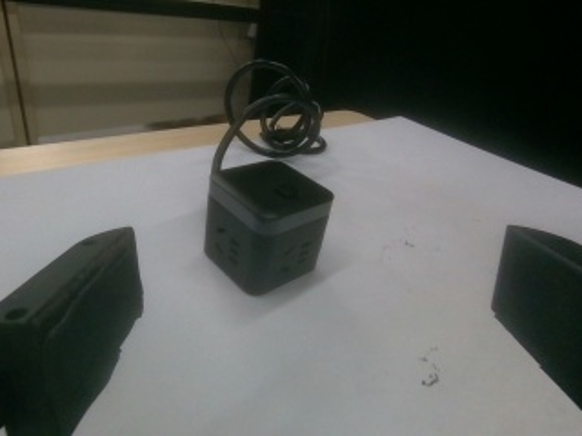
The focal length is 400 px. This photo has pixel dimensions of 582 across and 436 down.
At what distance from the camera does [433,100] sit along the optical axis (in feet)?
2.826

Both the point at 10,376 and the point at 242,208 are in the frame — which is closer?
the point at 10,376

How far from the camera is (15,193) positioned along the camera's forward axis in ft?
0.935

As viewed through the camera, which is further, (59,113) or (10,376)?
(59,113)

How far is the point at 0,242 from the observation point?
0.781 ft

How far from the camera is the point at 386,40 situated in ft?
3.122

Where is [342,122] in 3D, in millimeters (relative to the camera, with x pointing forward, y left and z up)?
(629, -81, 151)

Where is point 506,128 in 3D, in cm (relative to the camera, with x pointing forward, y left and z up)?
(74.2, -39.9, 16.7)

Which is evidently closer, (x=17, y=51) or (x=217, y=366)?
(x=217, y=366)

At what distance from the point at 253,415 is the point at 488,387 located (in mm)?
127

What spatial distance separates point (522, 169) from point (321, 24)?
0.824 m

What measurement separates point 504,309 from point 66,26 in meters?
1.490

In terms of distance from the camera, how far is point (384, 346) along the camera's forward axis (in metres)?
0.224

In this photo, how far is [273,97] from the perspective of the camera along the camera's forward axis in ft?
1.066

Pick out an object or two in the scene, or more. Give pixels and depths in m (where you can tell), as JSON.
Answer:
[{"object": "power block", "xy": [270, 226], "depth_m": 0.211}, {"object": "coiled cord", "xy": [275, 109]}]

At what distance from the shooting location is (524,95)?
0.708m

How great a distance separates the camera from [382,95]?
0.988 meters

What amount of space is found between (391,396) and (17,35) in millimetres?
1416
